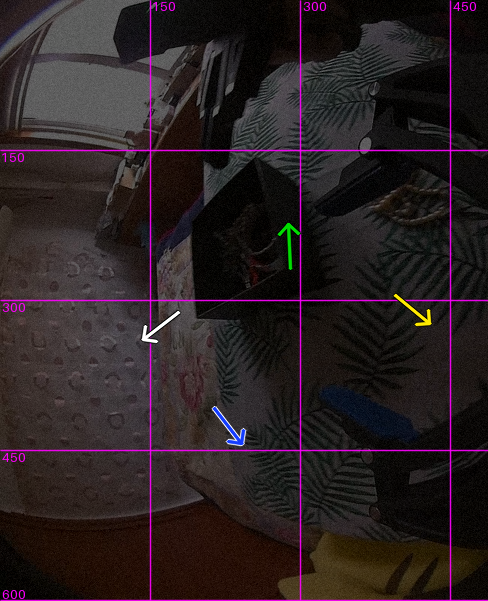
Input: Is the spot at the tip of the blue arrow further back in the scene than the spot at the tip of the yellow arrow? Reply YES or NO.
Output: YES
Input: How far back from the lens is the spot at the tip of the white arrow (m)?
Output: 1.839 metres
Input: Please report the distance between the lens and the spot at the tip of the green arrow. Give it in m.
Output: 0.179 metres
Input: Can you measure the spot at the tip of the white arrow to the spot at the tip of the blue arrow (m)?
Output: 1.858 metres
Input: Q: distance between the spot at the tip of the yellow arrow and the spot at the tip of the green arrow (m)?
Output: 0.132 metres
